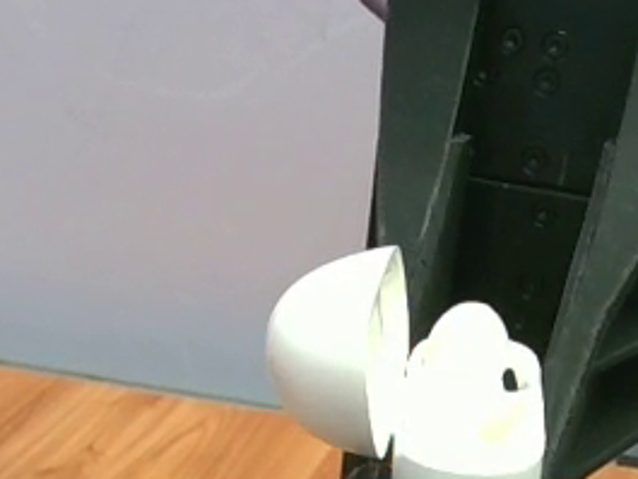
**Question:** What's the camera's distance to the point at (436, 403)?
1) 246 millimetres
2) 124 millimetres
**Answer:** 2

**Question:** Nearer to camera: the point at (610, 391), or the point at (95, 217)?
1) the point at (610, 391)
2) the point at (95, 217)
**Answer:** 1

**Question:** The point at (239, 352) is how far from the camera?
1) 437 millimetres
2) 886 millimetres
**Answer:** 2

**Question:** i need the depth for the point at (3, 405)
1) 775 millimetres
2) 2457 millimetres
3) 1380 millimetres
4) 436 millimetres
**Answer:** 1

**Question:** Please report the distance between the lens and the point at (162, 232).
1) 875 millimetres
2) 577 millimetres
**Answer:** 1

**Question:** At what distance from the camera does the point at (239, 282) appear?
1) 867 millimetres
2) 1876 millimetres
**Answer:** 1

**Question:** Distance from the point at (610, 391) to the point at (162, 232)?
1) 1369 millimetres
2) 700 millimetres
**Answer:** 2

